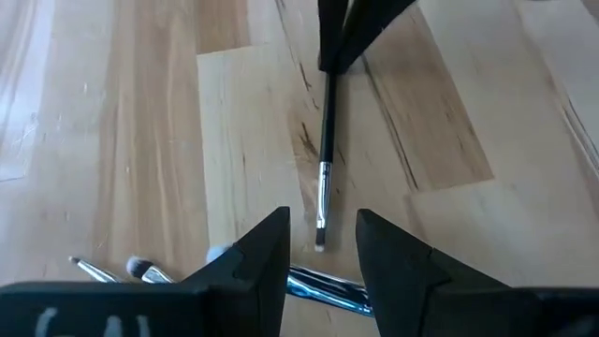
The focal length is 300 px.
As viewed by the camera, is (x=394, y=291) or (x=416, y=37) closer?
(x=394, y=291)

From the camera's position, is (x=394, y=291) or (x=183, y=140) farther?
(x=183, y=140)

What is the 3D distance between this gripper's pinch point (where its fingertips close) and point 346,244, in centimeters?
2.5

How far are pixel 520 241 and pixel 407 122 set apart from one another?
0.232 ft

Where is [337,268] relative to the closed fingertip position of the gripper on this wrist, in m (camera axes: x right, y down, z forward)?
(0.005, 0.021, 0.016)

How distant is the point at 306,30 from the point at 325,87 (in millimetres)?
41

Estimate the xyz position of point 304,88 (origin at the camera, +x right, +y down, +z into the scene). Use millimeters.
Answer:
(2, -44, 160)

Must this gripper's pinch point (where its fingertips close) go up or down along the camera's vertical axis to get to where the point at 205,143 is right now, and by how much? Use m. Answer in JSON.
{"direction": "up", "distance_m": 0.033}

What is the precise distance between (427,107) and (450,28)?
0.181 feet

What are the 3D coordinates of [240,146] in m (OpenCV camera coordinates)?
(-0.030, -0.012, 0.149)

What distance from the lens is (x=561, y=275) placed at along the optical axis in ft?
0.395

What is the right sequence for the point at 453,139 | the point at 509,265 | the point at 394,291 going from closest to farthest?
the point at 394,291 < the point at 509,265 < the point at 453,139

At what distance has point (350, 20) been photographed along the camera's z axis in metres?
0.132

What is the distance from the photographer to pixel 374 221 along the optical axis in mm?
94

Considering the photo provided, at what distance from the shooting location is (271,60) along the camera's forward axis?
168mm

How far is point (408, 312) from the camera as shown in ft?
0.225

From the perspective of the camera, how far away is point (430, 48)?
165 millimetres

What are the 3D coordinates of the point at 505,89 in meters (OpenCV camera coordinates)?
(0.104, -0.042, 0.153)

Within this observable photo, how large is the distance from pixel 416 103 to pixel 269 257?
4.74 inches

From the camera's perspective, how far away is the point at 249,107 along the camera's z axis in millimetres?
157

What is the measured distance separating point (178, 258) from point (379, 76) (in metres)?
0.133

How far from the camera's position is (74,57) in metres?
0.176

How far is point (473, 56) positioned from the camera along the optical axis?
0.530 feet

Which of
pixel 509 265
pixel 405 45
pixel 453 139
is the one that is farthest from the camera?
pixel 405 45

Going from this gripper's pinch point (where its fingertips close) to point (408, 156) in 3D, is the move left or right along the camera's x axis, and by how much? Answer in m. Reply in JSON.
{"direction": "right", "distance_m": 0.040}

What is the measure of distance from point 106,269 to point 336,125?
0.404 feet
